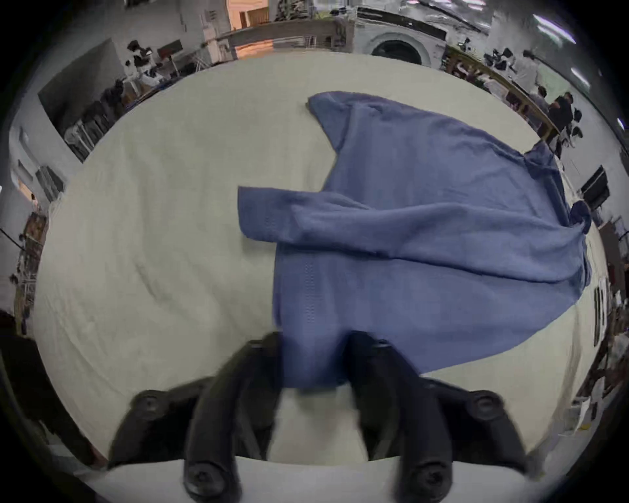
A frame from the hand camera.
Given the spot at pixel (430, 117) and the spot at pixel (192, 191), the farther one from the lens is the spot at pixel (430, 117).
Seen from the camera, the spot at pixel (238, 120) lies at a depth of 18.7 centimeters.
The camera sees the spot at pixel (343, 99) at a depth of 18.9 centimeters.
